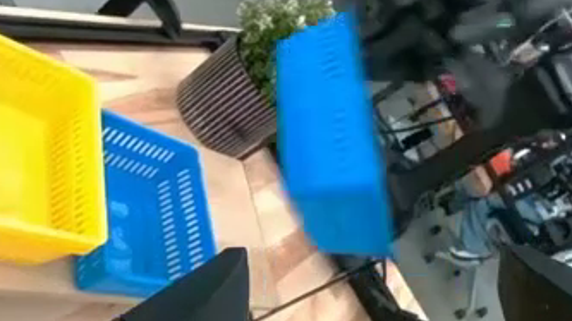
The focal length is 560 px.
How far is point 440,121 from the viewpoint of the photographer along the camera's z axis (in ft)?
6.61

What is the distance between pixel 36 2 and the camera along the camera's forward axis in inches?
76.74

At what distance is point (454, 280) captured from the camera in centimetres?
346.0

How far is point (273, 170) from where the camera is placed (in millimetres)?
861

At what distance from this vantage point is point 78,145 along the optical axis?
43.8 centimetres

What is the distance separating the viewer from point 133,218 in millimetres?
521

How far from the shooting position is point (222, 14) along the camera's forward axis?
2945mm

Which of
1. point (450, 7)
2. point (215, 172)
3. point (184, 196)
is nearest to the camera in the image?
point (450, 7)

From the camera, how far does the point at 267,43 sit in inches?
26.52

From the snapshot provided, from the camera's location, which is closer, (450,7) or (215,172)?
(450,7)

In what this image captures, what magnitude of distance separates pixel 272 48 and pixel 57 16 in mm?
242

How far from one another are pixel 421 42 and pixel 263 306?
13.26 inches

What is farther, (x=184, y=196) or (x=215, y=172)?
(x=215, y=172)

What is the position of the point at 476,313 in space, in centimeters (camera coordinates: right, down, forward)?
(120.8, 96.6, 341.6)

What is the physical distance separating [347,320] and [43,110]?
52.9 centimetres

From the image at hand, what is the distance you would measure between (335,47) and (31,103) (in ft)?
0.80

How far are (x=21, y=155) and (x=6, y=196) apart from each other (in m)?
0.04

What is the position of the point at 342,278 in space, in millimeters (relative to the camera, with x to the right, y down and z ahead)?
(89, 184, 857)

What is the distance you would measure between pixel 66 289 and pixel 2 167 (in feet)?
0.34

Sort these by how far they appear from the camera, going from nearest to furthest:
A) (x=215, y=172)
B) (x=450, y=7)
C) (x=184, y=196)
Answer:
1. (x=450, y=7)
2. (x=184, y=196)
3. (x=215, y=172)

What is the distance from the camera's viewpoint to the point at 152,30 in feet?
2.56

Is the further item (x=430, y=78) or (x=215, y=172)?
(x=215, y=172)

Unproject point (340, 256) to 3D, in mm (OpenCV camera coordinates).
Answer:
(88, 151, 870)
